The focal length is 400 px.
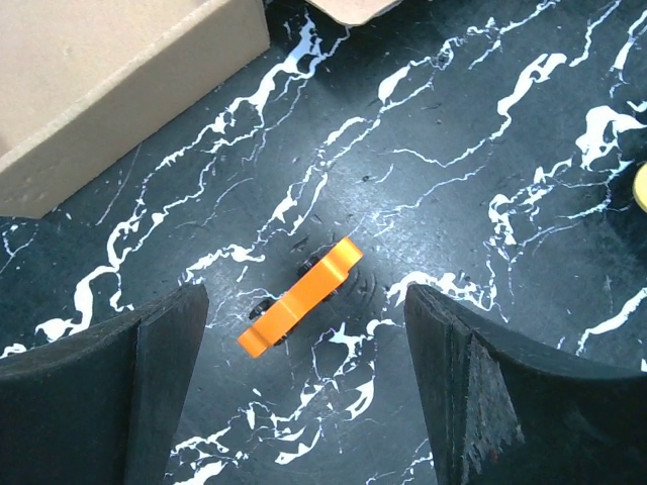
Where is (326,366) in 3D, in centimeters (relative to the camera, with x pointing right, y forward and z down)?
(0.1, 24.5, 7.4)

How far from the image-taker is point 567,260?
0.241 meters

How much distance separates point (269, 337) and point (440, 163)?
0.144 metres

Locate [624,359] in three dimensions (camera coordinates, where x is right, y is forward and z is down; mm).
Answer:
(183, 240, 69)

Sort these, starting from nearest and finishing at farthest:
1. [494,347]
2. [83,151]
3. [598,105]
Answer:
1. [494,347]
2. [83,151]
3. [598,105]

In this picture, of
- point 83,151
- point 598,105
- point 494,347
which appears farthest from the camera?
point 598,105

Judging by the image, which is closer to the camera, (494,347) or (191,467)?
(494,347)

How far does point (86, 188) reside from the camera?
248 millimetres

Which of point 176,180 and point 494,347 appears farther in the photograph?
point 176,180

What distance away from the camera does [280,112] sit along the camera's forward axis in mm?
244

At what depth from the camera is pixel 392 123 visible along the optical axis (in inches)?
9.56

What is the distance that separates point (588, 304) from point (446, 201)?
0.353 ft

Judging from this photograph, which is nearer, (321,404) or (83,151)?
(83,151)

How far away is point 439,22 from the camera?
0.241 m

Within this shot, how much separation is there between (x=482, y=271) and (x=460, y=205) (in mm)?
42

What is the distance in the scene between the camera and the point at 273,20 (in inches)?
9.61

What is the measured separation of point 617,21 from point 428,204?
159 mm

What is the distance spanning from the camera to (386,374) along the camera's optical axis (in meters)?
0.244

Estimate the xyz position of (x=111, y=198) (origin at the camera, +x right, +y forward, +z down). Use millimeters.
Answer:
(-133, 248, -30)

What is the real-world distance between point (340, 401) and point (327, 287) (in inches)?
3.46

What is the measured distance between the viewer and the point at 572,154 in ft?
0.787

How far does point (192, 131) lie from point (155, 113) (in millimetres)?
25

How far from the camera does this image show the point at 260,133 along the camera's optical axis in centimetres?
24.5
